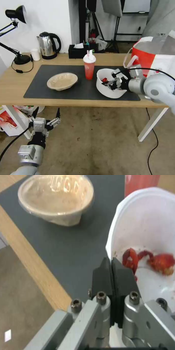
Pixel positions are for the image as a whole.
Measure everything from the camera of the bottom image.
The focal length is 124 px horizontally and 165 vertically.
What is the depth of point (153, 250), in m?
0.237
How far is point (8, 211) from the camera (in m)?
0.410
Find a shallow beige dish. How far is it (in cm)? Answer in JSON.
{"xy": [56, 198], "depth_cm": 38.1}
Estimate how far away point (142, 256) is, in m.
0.237
